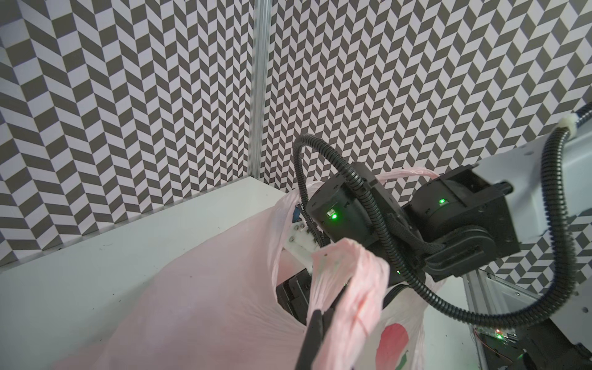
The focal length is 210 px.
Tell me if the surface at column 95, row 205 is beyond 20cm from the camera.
Yep.
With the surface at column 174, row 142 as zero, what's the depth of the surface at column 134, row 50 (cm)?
-11.0cm.
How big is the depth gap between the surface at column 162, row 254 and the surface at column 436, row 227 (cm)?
21.7cm.
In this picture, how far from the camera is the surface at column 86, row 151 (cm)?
34.8cm.
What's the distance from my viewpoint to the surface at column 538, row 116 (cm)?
43.9cm.
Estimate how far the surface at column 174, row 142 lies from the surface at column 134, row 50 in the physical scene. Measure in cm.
16.4cm.
